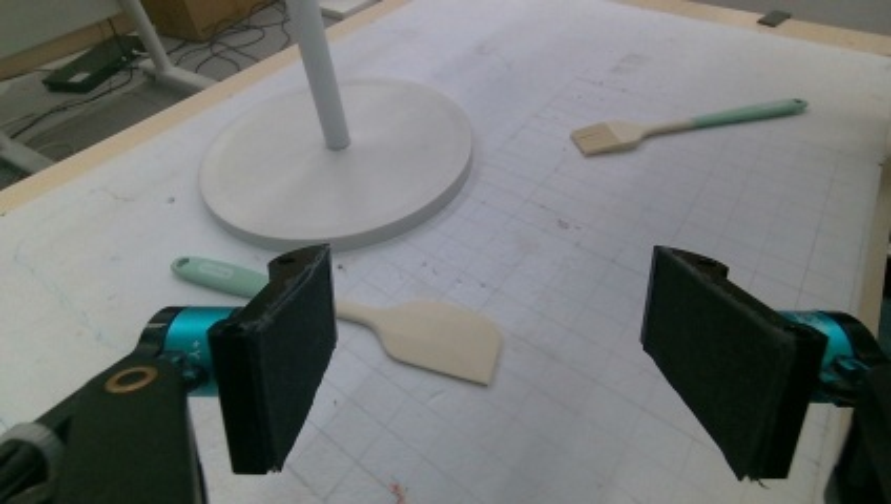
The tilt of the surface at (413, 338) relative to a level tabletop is 1 deg.
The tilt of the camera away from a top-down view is 42 deg.
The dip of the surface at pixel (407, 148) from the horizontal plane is 0 deg.
